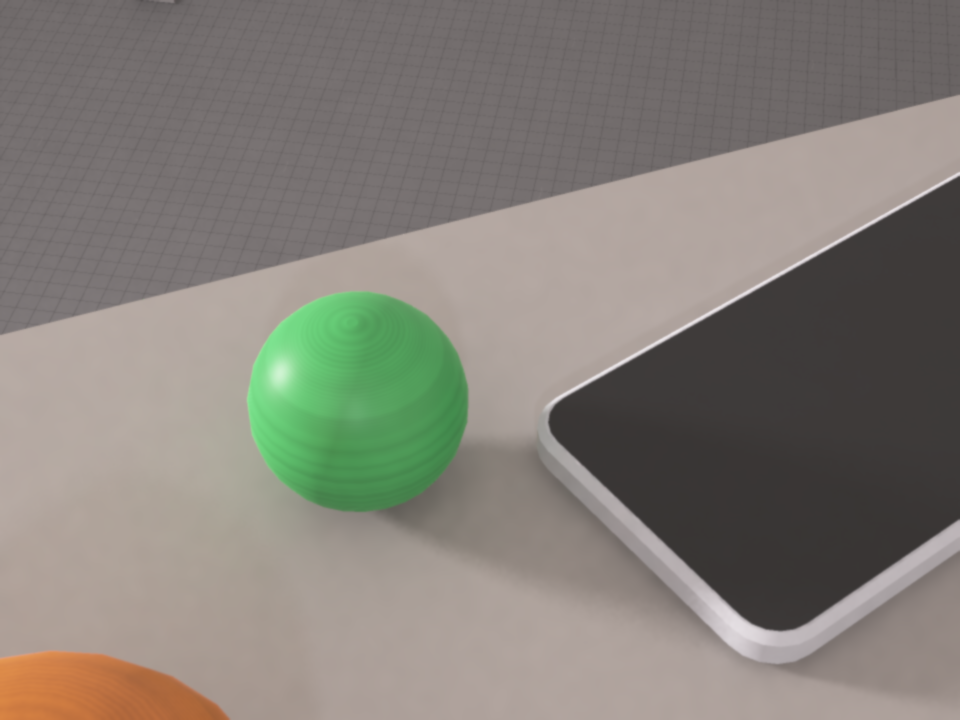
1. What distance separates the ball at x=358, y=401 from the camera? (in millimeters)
289 millimeters or so.
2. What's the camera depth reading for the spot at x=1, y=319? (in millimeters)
It's 1864 millimeters away.
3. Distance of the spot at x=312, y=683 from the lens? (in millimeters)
It's about 290 millimeters away.
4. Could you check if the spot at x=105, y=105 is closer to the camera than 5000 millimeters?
Yes
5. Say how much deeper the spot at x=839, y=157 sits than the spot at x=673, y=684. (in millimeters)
By about 100 millimeters.
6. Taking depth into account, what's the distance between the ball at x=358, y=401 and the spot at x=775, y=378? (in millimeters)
I'd say 87 millimeters.
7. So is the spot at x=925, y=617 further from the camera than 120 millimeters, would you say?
Yes
